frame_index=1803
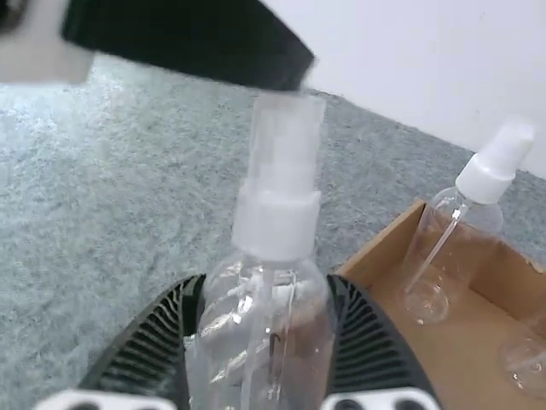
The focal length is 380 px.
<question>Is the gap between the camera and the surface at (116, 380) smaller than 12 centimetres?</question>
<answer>yes</answer>
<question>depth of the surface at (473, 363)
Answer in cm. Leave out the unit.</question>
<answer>26.0</answer>
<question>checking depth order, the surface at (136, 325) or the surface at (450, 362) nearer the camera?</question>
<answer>surface at (136, 325)</answer>
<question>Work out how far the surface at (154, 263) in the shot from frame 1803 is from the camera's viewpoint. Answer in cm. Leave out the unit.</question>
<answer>30.6</answer>
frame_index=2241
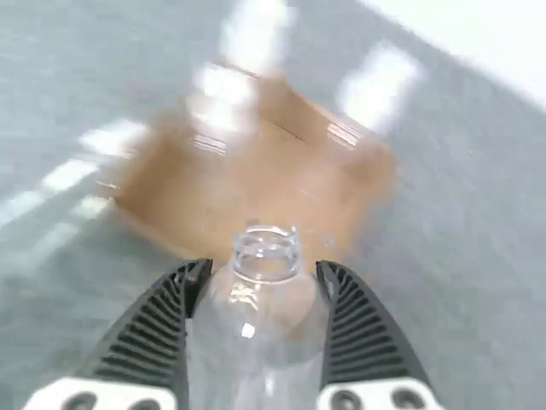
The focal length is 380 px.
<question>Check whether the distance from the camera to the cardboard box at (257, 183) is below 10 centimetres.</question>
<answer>no</answer>
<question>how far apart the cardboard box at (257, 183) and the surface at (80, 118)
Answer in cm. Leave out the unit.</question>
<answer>16.5</answer>
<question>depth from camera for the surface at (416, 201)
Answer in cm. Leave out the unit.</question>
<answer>38.8</answer>
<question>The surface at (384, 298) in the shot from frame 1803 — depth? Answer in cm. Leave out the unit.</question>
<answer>29.2</answer>
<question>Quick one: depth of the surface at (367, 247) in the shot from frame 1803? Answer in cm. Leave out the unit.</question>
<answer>25.7</answer>
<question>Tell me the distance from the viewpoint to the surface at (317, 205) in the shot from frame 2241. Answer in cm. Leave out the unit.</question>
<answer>35.6</answer>
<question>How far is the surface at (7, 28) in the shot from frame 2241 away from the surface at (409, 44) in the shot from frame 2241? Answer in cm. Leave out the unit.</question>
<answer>43.8</answer>
